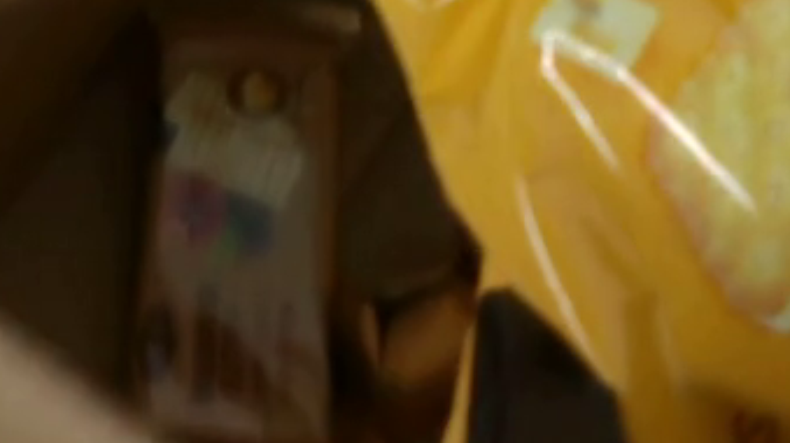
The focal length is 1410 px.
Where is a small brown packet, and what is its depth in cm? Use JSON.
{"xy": [234, 320], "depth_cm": 36.3}
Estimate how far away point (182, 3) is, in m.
0.416
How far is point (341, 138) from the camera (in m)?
0.403
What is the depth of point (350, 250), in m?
0.392
